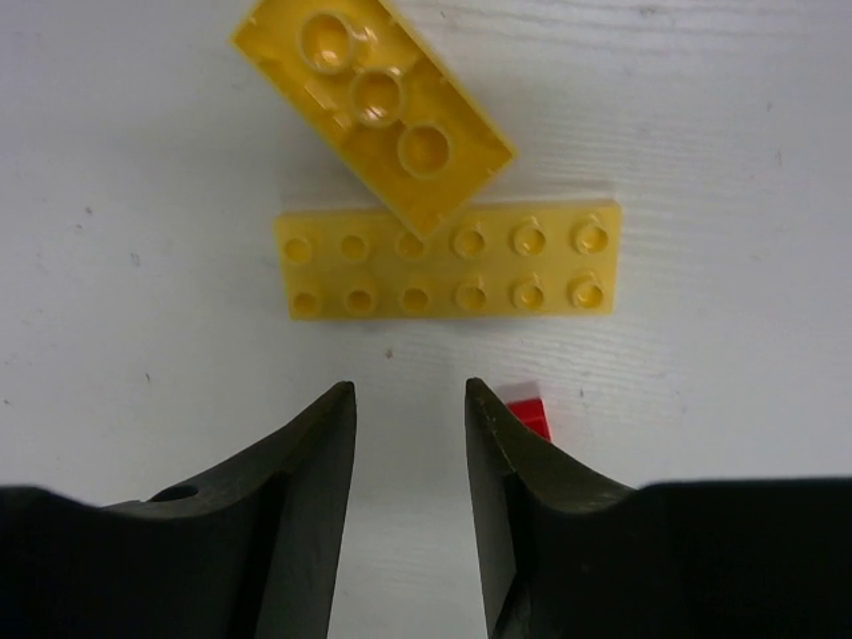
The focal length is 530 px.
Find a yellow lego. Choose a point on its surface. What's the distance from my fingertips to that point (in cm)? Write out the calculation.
Where the fingertips would meet: at (410, 391), depth ≈ 14.9 cm
Yellow lego: at (348, 60), depth ≈ 11.2 cm
Forward = object depth - fingertip depth = 11.2 - 14.9 = -3.7 cm
Right of the fingertips ≈ -1.2 cm
Down from the fingertips ≈ -7.5 cm
Total distance = √(forward² + right² + down²) = √((-3.7)² + (-1.2)² + (-7.5)²) = 8.4 cm
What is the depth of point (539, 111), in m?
0.136
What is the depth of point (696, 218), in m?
0.144
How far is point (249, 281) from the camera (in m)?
0.164
